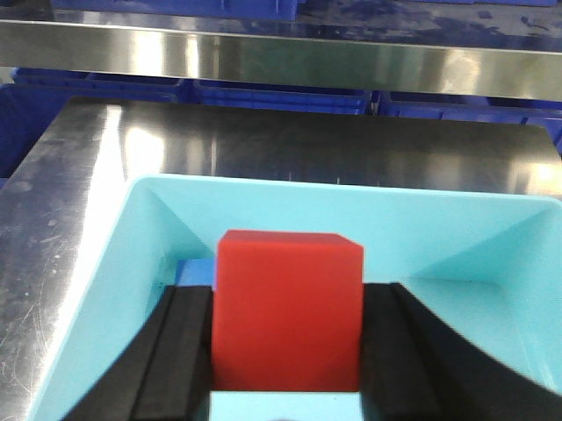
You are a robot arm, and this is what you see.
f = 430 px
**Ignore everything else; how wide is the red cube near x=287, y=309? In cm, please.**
About 3.4 cm

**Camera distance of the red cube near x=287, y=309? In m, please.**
About 0.100 m

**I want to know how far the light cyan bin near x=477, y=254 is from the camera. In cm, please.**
About 36.0 cm

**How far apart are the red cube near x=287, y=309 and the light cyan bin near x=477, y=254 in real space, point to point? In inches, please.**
About 12.1 in

